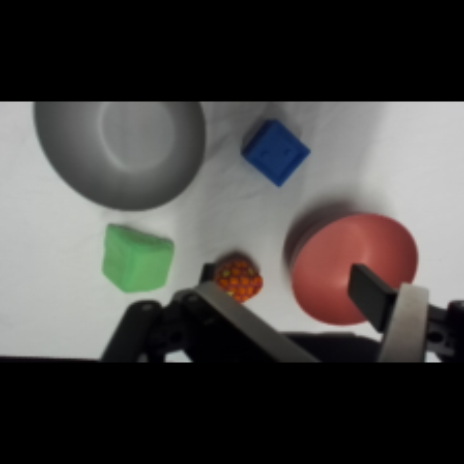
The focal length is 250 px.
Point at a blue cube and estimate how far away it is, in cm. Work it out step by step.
Location: (276, 152)
Endpoints: (259, 168), (289, 134)
Span in pixels = √((289 - 259)² + (168 - 134)²) = 45 px
Actual span ≈ 5.1 cm
Distance = focal length · actual span / span in pixels = 250 · 5.1 / 45 = 28.3 cm
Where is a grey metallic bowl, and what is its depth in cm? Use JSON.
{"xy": [119, 150], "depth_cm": 32.7}
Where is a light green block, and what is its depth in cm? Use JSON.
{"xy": [137, 257], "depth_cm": 33.6}
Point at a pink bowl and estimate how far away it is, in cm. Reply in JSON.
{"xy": [326, 264], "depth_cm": 40.4}
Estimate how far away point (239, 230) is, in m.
0.379
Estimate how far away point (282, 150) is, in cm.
29.6
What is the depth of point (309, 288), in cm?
40.0
